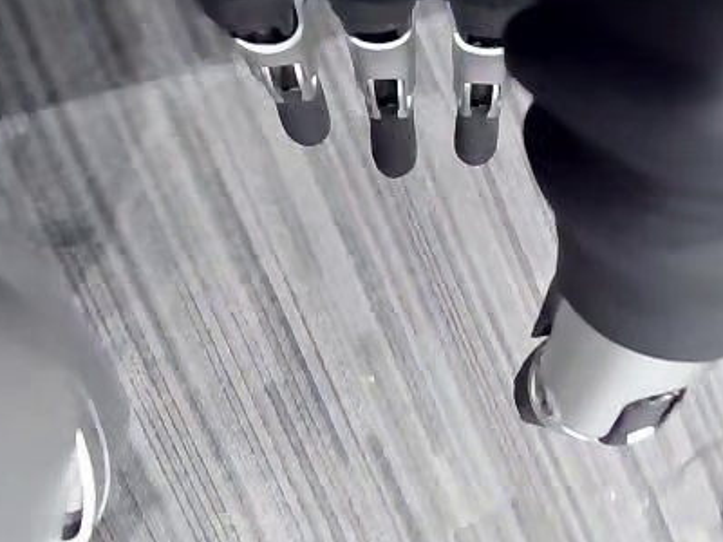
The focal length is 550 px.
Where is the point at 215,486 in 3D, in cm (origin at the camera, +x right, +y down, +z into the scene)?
(-12.9, 19.8, 53.5)

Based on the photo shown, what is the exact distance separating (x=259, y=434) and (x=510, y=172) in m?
0.38

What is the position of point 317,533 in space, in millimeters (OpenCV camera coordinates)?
(-39, 253, 547)

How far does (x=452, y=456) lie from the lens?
57.0 cm

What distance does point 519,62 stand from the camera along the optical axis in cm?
6.9

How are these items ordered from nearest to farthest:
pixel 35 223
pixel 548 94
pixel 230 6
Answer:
pixel 548 94 < pixel 230 6 < pixel 35 223

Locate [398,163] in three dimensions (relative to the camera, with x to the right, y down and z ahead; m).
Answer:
(0.016, -0.045, 0.225)

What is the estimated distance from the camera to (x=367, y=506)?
1.818 ft

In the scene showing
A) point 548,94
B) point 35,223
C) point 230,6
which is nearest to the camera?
point 548,94

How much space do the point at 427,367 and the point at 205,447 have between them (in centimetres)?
22.1

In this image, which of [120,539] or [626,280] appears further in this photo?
[120,539]

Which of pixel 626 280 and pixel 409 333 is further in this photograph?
pixel 409 333

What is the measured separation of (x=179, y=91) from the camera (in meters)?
0.54

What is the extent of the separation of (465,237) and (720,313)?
0.51 metres

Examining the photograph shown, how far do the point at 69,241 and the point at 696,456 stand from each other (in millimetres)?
749

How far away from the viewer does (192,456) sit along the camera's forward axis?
1.748 ft

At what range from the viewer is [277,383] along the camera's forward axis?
1.790ft

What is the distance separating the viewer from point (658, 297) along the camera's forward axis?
0.08 meters

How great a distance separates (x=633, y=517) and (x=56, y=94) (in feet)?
2.50

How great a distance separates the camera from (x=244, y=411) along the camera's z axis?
541 mm

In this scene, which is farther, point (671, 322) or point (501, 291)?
point (501, 291)

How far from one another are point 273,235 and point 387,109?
1.272ft

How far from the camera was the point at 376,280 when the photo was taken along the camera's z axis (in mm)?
565
